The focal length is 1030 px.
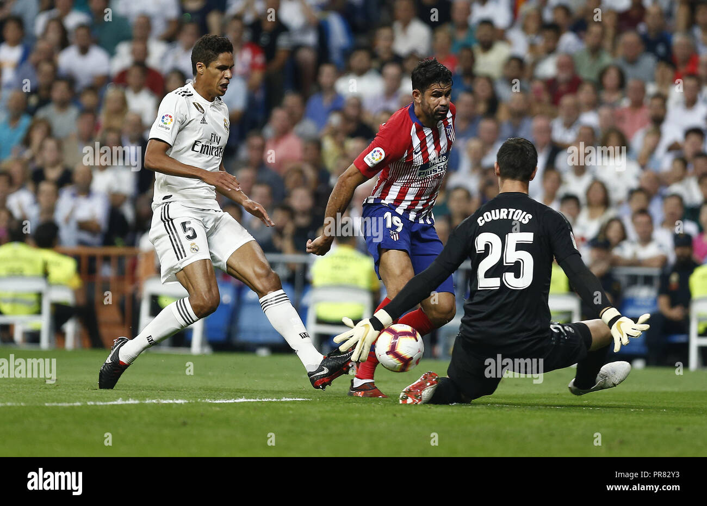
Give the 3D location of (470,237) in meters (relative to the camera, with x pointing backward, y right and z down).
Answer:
(-6.61, 0.75, -0.10)

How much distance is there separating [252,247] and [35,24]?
13374 millimetres

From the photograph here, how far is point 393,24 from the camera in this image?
60.6ft

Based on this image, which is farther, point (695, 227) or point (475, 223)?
point (695, 227)

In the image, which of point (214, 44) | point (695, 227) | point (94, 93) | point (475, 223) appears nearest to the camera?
point (475, 223)

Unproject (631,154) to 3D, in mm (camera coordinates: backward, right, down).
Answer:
(-15586, 4214, -1487)

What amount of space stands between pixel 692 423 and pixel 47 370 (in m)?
6.48

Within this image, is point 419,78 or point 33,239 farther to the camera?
point 33,239

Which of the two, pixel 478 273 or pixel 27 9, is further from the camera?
pixel 27 9

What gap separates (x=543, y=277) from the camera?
6.59 m

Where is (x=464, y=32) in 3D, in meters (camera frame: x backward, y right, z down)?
(-17.94, 1.93, -3.84)

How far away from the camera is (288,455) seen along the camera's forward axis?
4.89 metres

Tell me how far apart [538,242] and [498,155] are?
2.18 ft

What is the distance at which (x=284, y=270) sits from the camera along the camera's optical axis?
1489 centimetres

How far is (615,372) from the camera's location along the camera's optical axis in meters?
7.10

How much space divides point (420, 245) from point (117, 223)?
8720 millimetres

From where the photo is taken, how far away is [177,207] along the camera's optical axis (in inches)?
312

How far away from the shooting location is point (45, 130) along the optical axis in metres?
17.2

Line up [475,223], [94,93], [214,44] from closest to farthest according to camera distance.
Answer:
1. [475,223]
2. [214,44]
3. [94,93]

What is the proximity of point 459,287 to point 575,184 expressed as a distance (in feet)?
7.62

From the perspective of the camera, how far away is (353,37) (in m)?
19.2

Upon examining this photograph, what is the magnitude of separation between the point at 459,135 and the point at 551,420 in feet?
34.8

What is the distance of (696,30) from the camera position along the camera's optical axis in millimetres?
16984
